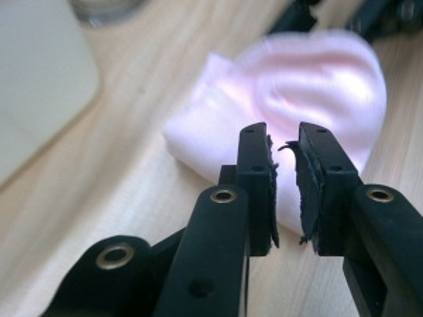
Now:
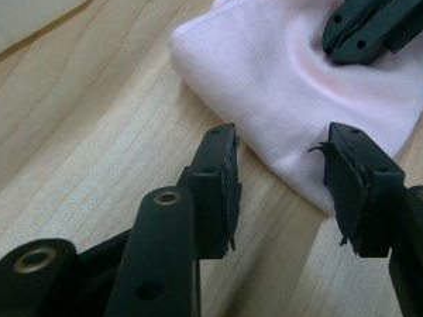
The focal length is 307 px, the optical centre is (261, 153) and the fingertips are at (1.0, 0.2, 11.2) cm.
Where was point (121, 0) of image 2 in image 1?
[119, 94]
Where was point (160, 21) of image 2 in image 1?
[149, 107]
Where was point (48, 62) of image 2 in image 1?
[68, 157]
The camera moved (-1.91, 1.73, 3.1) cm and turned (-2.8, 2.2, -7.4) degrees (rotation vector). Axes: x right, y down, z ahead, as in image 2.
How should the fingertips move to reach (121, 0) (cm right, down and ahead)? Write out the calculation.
In image 1: (119, 94)
Lens distortion: small
Without the rotation = (119, 94) rotated by (2.8, -2.2, 7.4) degrees = (113, 58)
Shift in y = 58 − 0 = 58 px
Pixels from centre = 58 − 153 = -95 px
Depth = (focal length × move down − pixels from centre × move ahead) / shift = (307 × 1.73 − (-95) × 3.1) / 58 = (531.11 − (-294.5)) / 58 = 825.61 / 58 = 14.2 cm
Right of the camera = (x − centre x) × depth / focal length = (121 − 261) × 14.2 / 307 = -6.5 cm
Down from the camera = (y − centre y) × depth / focal length = (0 − 153) × 14.2 / 307 = -7.1 cm
From the fingertips = (right, down, depth) − fingertips = (-6.5, -7.1, 14.2) − (1.0, 0.2, 11.2) = (-7.5, -7.3, 3.0) cm
Would the fingertips close on that exact spot? no
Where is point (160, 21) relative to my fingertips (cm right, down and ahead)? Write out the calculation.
In image 1: (149, 107)
Lens distortion: small
Without the rotation = (149, 107) rotated by (2.8, -2.2, 7.4) degrees = (142, 76)
Shift in y = 76 − 21 = 55 px
Pixels from centre = 76 − 153 = -77 px
Depth = (focal length × move down − pixels from centre × move ahead) / shift = (307 × 1.73 − (-77) × 3.1) / 55 = (531.11 − (-238.7)) / 55 = 769.81 / 55 = 14.0 cm
Right of the camera = (x − centre x) × depth / focal length = (160 − 261) × 14.0 / 307 = -4.6 cm
Down from the camera = (y − centre y) × depth / focal length = (21 − 153) × 14.0 / 307 = -6.0 cm
From the fingertips = (right, down, depth) − fingertips = (-4.6, -6.0, 14.0) − (1.0, 0.2, 11.2) = (-5.6, -6.2, 2.8) cm
Would the fingertips close on that exact spot? no
